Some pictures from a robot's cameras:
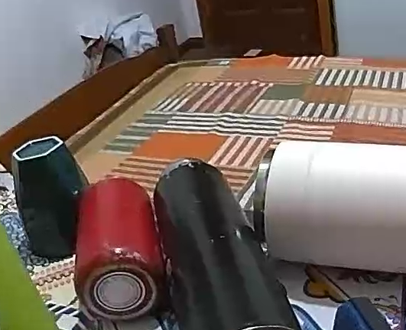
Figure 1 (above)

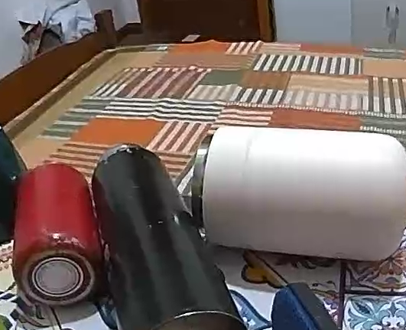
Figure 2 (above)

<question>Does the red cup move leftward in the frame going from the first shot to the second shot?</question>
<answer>Yes</answer>
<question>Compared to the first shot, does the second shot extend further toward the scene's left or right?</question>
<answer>Right</answer>
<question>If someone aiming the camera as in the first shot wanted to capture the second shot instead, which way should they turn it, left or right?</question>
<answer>Right</answer>
